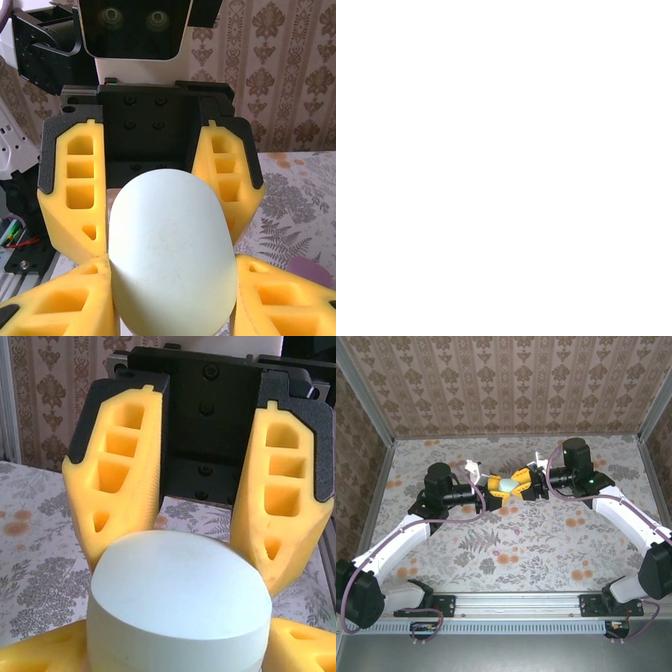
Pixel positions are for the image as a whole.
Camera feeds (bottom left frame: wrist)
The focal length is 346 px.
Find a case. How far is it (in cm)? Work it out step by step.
Location: (178, 613)
Endpoints: (86, 625), (270, 625)
Span in the image = 270 − 86 = 184 px
Real span ≈ 3.7 cm
Distance = focal length × real span / span in the image = 346 × 3.7 / 184 = 7.0 cm
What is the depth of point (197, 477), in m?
0.162
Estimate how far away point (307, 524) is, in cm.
9.6
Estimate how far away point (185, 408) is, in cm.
14.2
